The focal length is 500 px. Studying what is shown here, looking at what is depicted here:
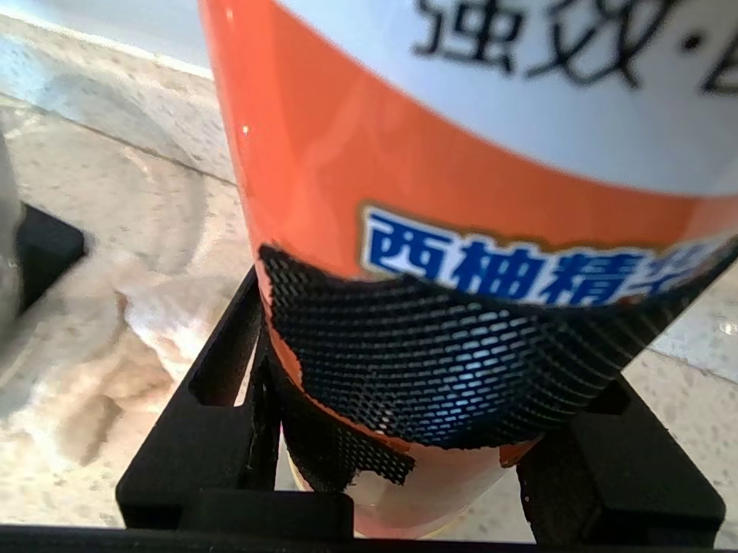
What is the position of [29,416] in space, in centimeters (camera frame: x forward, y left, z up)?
(14.6, 10.4, -4.3)

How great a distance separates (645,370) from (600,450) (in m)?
0.115

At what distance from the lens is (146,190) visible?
0.229 meters

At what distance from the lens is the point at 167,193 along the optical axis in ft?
0.745

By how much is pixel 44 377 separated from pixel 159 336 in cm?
3.9

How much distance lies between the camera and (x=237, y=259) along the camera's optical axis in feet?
0.638

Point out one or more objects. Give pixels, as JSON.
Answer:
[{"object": "orange-and-white detergent bottle", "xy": [467, 192]}]

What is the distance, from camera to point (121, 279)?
18.7 centimetres

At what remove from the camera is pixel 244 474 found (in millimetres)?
75

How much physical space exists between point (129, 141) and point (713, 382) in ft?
0.889

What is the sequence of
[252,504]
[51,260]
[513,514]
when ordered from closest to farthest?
[252,504], [513,514], [51,260]

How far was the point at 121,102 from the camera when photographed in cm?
22.9

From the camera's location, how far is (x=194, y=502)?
67 mm

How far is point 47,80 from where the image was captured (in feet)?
0.793

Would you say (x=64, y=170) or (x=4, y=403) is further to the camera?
(x=64, y=170)

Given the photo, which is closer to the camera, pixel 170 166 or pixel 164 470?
pixel 164 470

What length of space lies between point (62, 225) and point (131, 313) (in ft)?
0.269

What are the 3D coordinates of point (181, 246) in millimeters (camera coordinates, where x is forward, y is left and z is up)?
(203, 78, 12)
